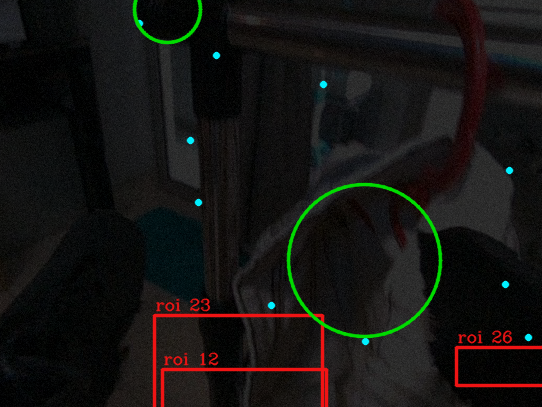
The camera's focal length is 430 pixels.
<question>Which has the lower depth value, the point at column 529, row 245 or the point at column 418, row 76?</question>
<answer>the point at column 418, row 76</answer>
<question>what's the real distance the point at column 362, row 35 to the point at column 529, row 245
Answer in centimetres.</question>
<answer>approximately 69.8 centimeters</answer>
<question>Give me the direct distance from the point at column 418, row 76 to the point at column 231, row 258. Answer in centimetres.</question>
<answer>approximately 13.7 centimeters</answer>
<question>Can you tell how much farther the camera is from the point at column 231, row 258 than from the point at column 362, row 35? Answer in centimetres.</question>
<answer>approximately 8.1 centimeters</answer>
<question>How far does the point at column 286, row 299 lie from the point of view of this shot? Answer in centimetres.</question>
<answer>approximately 25.1 centimeters</answer>
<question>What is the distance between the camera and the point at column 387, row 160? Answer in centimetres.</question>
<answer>approximately 18.1 centimeters</answer>
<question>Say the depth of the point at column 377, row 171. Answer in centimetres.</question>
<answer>approximately 18.4 centimeters</answer>
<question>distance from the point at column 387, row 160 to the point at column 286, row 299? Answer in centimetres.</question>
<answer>approximately 10.9 centimeters</answer>
